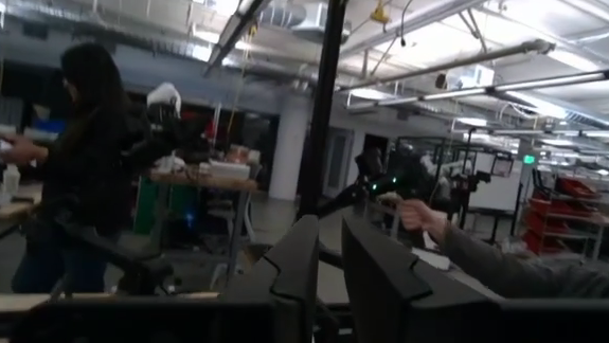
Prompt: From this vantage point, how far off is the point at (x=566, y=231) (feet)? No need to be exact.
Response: 16

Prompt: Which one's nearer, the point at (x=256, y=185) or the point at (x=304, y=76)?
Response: point at (x=256, y=185)

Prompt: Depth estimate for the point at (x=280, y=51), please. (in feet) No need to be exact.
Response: 14

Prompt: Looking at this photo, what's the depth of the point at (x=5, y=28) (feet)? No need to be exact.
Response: 13

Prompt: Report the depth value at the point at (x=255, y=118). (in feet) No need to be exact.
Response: 17

